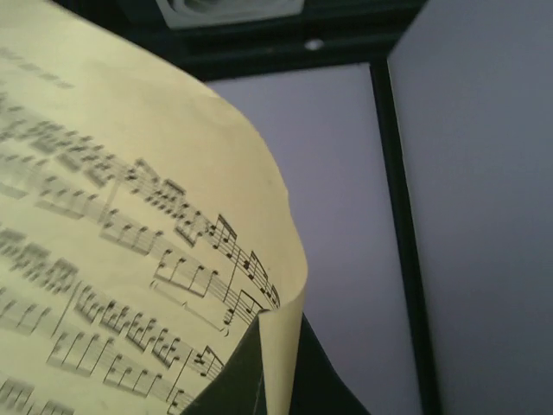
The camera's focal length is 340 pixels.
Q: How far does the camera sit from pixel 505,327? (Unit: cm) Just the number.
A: 46.2
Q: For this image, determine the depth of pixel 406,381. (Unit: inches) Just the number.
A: 27.1
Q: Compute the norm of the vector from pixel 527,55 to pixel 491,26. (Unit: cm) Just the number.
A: 7.3
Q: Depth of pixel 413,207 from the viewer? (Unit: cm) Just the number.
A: 67.6
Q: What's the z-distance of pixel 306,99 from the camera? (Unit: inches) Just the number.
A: 28.3
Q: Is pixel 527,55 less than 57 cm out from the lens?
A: yes
